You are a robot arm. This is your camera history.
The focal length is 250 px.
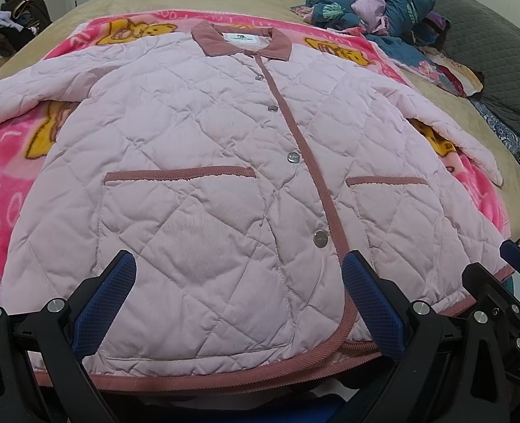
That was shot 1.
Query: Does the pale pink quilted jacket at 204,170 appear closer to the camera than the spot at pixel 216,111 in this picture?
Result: yep
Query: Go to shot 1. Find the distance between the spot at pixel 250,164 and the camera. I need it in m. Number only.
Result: 0.252
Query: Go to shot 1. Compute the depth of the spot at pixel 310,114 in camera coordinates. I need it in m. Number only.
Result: 0.341
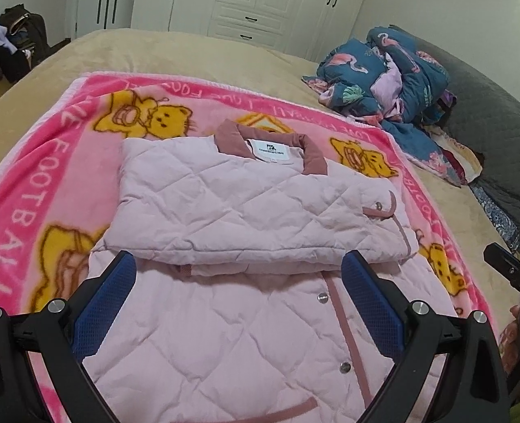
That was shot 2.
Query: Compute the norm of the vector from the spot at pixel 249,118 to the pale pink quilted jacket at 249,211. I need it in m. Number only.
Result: 0.399
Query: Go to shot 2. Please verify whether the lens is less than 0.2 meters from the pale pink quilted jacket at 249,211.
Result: nope
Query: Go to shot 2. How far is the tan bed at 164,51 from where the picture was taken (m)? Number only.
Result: 0.895
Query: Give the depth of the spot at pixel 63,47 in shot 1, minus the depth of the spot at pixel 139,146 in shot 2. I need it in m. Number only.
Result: 0.048
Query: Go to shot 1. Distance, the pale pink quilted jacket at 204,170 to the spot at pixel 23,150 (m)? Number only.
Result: 0.282
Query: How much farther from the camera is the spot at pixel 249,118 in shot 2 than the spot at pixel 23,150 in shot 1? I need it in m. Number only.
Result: 0.397
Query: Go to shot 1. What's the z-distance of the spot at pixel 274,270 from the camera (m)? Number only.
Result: 0.200
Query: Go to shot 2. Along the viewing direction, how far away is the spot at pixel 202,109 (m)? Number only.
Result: 0.578
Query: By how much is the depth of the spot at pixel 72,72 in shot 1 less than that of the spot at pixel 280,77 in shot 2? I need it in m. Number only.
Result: 0.785
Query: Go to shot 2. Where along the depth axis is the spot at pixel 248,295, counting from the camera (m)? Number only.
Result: 0.282
